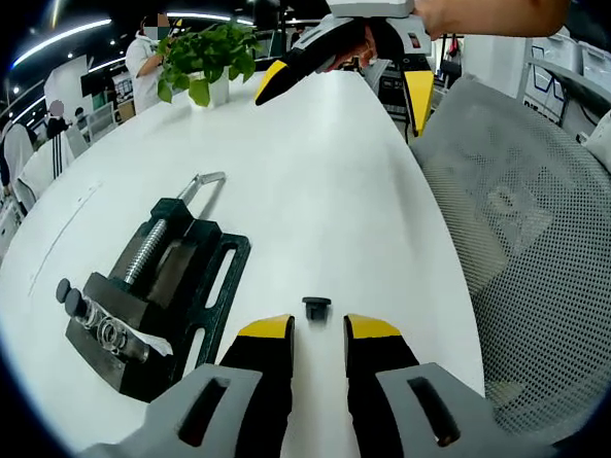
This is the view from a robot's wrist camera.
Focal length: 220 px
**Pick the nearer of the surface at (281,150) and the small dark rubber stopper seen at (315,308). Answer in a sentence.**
The surface at (281,150) and the small dark rubber stopper seen at (315,308) differ in depth, and the closer of them is the small dark rubber stopper seen at (315,308).

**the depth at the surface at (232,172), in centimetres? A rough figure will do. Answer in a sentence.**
The camera is separated from the surface at (232,172) by 27 cm.

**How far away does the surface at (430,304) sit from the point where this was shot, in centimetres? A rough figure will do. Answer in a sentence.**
The distance between the lens and the surface at (430,304) is 14 cm.

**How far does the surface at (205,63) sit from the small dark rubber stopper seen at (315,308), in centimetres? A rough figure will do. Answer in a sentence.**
As the crow flies, the small dark rubber stopper seen at (315,308) to the surface at (205,63) is 64 cm.

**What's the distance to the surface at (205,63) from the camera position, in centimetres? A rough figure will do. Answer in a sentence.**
Along the camera's viewing axis, the surface at (205,63) is 42 cm out.

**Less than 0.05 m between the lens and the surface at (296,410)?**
no

